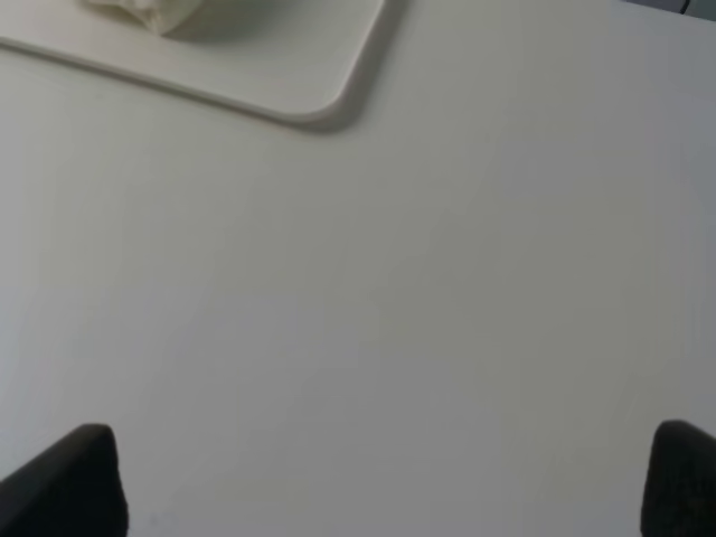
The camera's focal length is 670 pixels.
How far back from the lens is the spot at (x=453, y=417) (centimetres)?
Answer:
The spot at (x=453, y=417) appears at a camera distance of 37.2cm.
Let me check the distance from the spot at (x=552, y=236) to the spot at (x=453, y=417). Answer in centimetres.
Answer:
Taking depth into account, the spot at (x=552, y=236) and the spot at (x=453, y=417) are 14.7cm apart.
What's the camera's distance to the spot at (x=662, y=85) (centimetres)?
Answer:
The range from the camera to the spot at (x=662, y=85) is 52.9cm.
